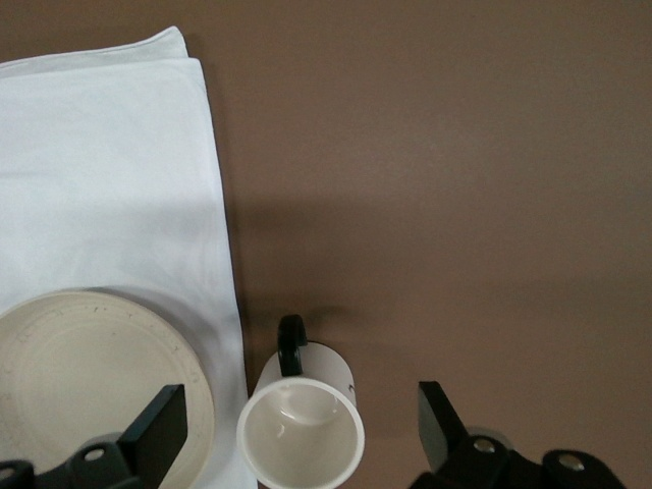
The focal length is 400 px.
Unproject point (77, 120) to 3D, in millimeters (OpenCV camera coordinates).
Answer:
(-218, -109, 340)

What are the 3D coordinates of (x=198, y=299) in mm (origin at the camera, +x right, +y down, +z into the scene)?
(-119, 48, 360)

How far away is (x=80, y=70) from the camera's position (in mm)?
332

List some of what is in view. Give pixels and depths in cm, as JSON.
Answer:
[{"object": "mug", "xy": [301, 439], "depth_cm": 35.4}, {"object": "gray plate", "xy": [83, 368], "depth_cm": 36.8}]

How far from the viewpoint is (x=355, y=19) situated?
12.84 inches

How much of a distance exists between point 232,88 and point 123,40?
0.326ft

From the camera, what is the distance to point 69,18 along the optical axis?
1.080ft

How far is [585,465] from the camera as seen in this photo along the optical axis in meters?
0.092

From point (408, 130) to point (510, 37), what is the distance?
0.113 metres

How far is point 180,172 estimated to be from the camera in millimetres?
346

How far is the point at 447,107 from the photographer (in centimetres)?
33.5

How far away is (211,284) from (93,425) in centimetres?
18.1

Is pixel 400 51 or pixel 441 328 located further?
pixel 441 328

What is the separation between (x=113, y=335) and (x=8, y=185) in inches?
6.39

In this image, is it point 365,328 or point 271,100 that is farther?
point 365,328

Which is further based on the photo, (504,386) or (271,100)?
(504,386)

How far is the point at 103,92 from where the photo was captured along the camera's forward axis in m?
0.336

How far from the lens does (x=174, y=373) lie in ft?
1.196
